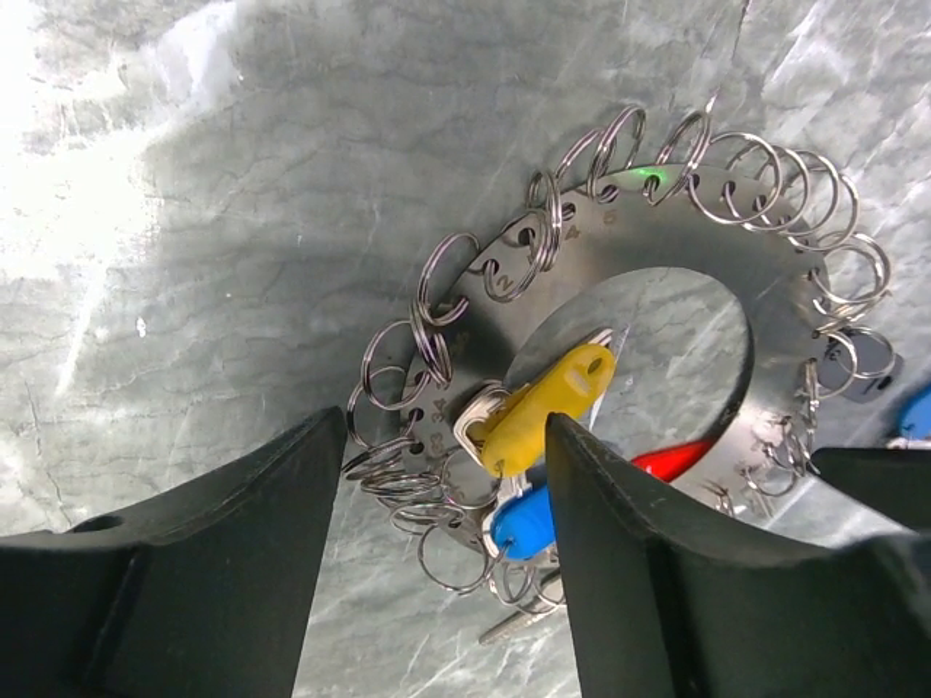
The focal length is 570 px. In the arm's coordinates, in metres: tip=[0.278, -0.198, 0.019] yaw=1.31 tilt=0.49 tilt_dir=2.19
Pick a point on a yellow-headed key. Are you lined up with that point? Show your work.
Yellow-headed key: pixel (576, 381)
Spot straight below the gripper: (431, 400)
Gap right in the picture ≈ 0.039 m
Gap up in the picture ≈ 0.003 m
Picture right, in the arm's axes = (cos(yaw), sin(yaw)) = (cos(1.31), sin(1.31)) = (0.258, 0.966)
Picture up, in the arm's axes = (-sin(yaw), cos(yaw)) = (-0.966, 0.258)
Move = gap right · picture right + gap up · picture up = 0.039 · (0.258, 0.966) + 0.003 · (-0.966, 0.258) = (0.007, 0.038) m
Target = tip + move = (0.278, -0.198) + (0.007, 0.038) = (0.285, -0.160) m
Distance to move = √(0.007² + 0.038²) = 0.039 m
Lined up (within 0.02 m)? 0.039 ≥ 0.02, so no
